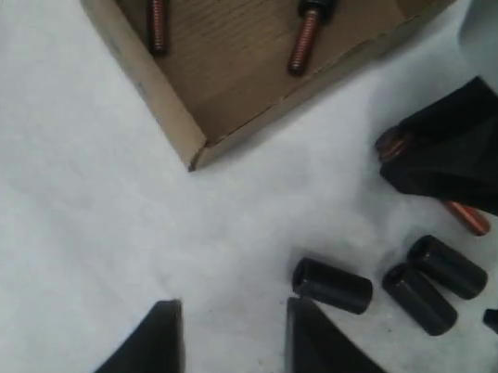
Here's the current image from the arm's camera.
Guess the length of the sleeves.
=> 1.5in.
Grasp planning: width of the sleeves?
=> 0.7in.
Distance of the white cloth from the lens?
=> 8.1in.
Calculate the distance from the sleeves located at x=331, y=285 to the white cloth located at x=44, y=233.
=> 5.2in.
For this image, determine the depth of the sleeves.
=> 8.4in.
